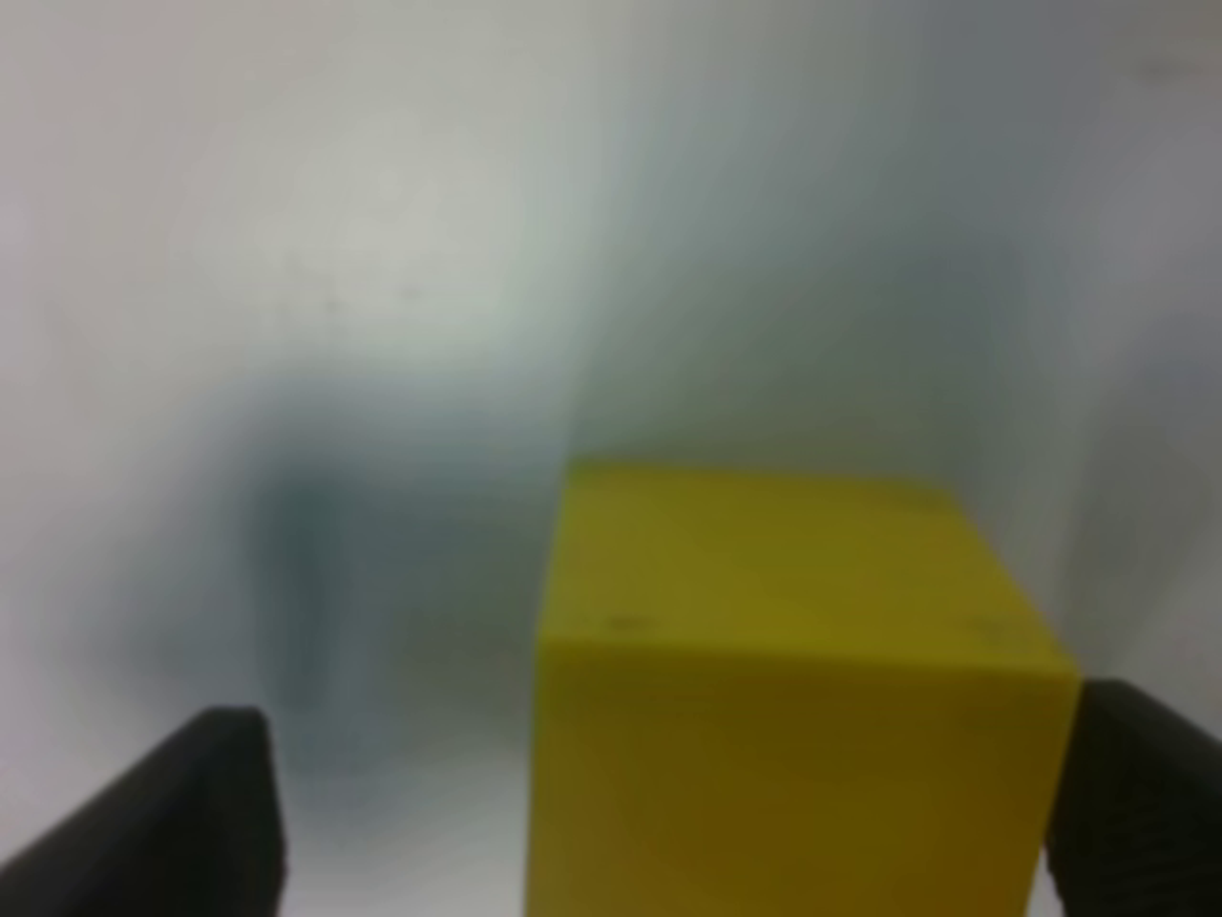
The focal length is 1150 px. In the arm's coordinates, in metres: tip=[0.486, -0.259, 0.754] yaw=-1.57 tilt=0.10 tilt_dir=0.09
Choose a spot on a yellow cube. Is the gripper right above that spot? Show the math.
Yellow cube: pixel (793, 688)
Where the gripper would land: (651, 761)
Gap right in the picture: about 0.012 m
Gap up in the picture: about 0.017 m
Picture right, in the arm's axes = (cos(yaw), sin(yaw)) = (cos(-1.57), sin(-1.57)) = (0.001, -1.000)
Picture up, in the arm's axes = (-sin(yaw), cos(yaw)) = (1.000, 0.001)
Move = gap right * picture right + gap up * picture up = 0.012 * (0.001, -1.000) + 0.017 * (1.000, 0.001) = (0.017, -0.012) m
New position = tip + move = (0.486, -0.259) + (0.017, -0.012) = (0.503, -0.271) m
Length of the move = sqrt(0.017^2 + (-0.012)^2) = 0.021 m
Lined up (within 0.02 m)? 0.021 >= 0.02, so no
